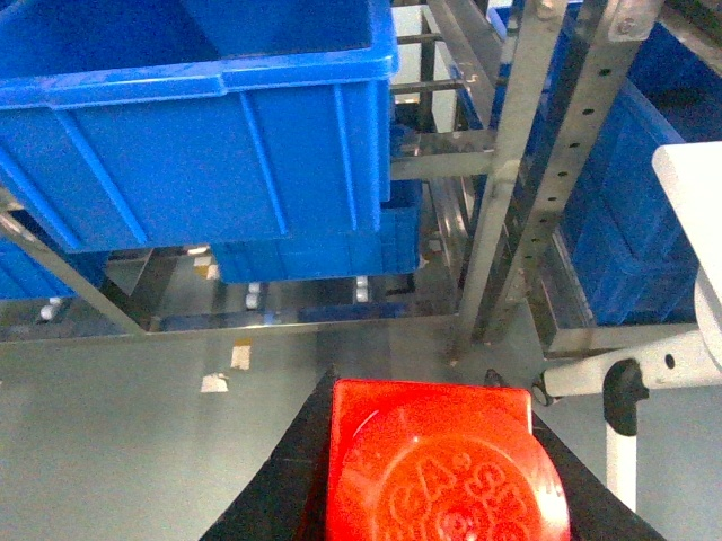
Looking through the camera, the spot at pixel x=390, y=55 is about 30.5 centimeters away.
The red block at x=440, y=475 lies at roughly 6.4 centimeters from the camera.
Going straight from the white wheeled leg at x=626, y=384 to the red block at x=440, y=475 covers 64.2 centimeters.
The 3D distance between the spot at pixel x=586, y=111 and the spot at pixel x=617, y=364 comes to 33.8 centimeters.
